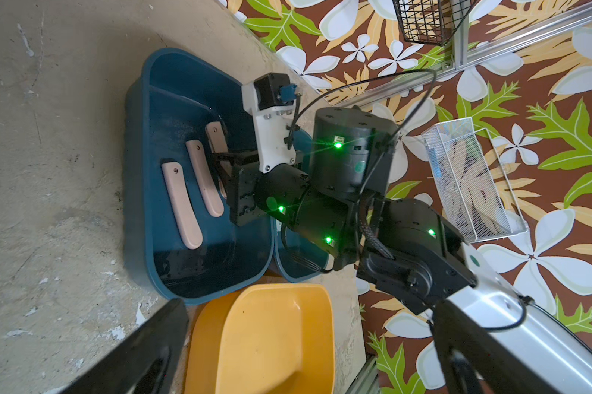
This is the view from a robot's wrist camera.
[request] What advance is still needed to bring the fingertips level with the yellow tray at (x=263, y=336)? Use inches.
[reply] 6.5 inches or so.
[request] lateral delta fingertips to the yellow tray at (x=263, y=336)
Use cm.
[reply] About 6.8 centimetres to the left.
